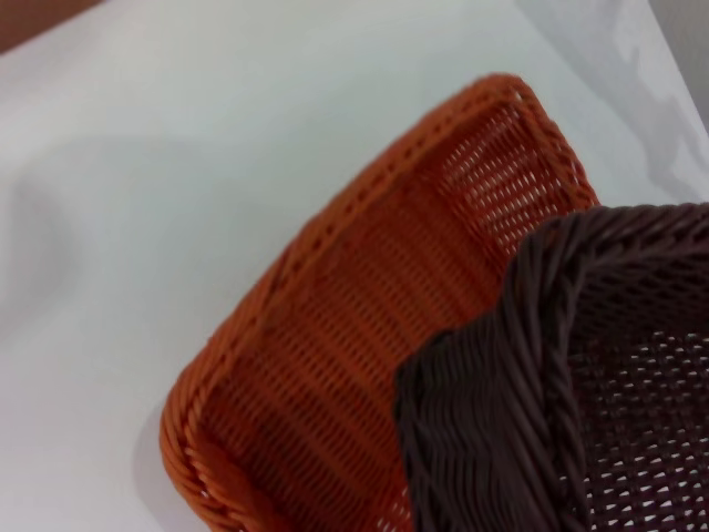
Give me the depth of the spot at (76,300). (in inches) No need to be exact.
About 13 inches.
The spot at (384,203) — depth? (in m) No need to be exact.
About 0.43 meters.
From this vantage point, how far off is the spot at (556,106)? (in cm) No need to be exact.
About 54 centimeters.
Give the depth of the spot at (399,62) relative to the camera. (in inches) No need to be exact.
About 18 inches.
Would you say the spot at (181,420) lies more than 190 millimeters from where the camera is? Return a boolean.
True
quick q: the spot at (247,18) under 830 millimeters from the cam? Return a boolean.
True
